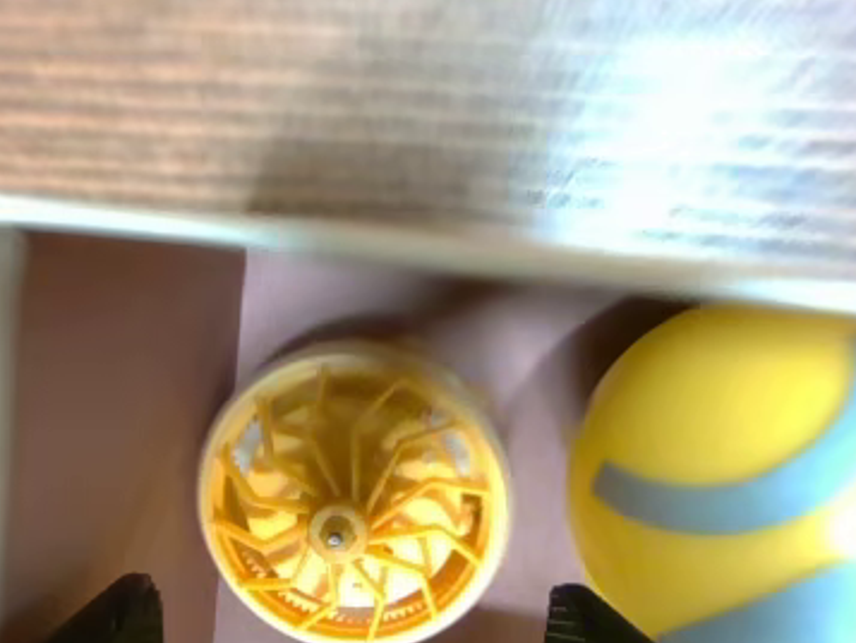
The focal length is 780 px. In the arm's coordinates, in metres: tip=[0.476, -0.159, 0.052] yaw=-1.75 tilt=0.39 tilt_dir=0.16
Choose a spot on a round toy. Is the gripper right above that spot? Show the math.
Round toy: at (351, 464)
Spot straight below the gripper: (375, 537)
Offset right in the picture ≈ -0.003 m
Offset up in the picture ≈ 0.011 m
Picture right, in the arm's axes = (cos(yaw), sin(yaw)) = (cos(-1.75), sin(-1.75)) = (-0.178, -0.984)
Picture up, in the arm's axes = (-sin(yaw), cos(yaw)) = (0.984, -0.178)
Move = offset right × picture right + offset up × picture up = -0.003 × (-0.178, -0.984) + 0.011 × (0.984, -0.178) = (0.011, 0.001) m
Goal = tip + move = (0.476, -0.159) + (0.011, 0.001) = (0.487, -0.158) m
Distance to move = √(0.011² + 0.001²) = 0.011 m
Lined up (within 0.02 m)? 0.011 < 0.02, so yes
